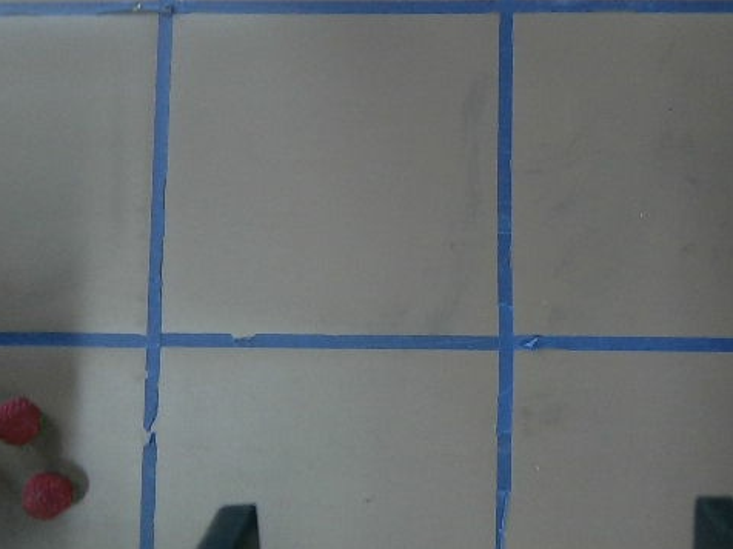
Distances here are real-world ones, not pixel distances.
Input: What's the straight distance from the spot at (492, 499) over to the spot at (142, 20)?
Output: 41.7 centimeters
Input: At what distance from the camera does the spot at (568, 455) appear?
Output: 47.9 centimeters
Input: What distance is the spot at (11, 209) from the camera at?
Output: 52.4 centimeters
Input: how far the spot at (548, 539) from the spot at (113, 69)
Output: 44.7 centimeters
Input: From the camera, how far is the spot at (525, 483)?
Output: 48.1 centimeters
